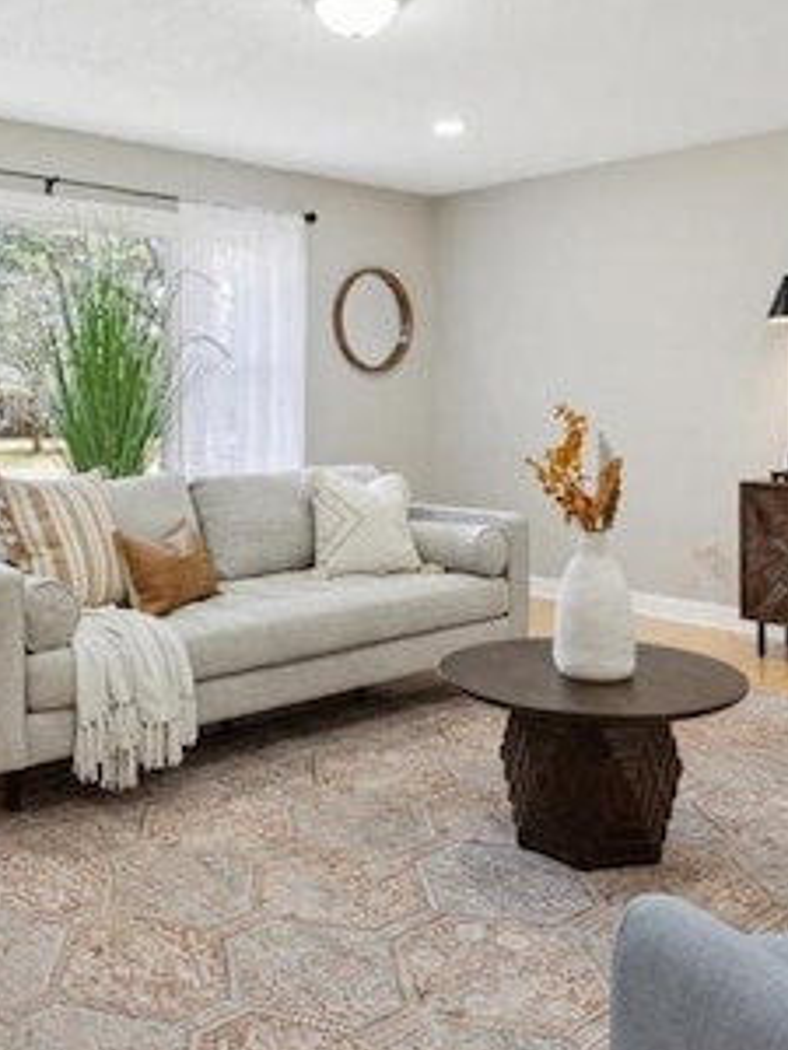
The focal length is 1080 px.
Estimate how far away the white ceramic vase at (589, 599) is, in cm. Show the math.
Edges: (595, 532), (593, 683)
Physical size ≈ 37.7 cm
Apparent size = sqrt((595 - 593)^2 + (683 - 532)^2) = 151 px
Depth = focal length * physical size / apparent size = 1080 * 37.7 / 151 = 269.6 cm
